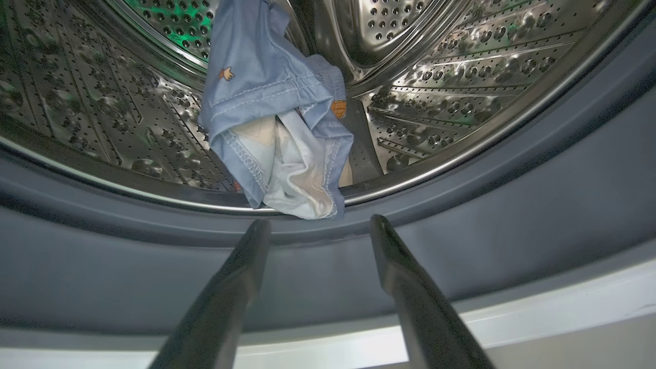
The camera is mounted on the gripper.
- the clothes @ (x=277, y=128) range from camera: 14 centimeters.
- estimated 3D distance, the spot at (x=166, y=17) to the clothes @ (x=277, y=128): 29 centimeters.
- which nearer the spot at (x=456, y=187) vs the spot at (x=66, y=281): The spot at (x=66, y=281).
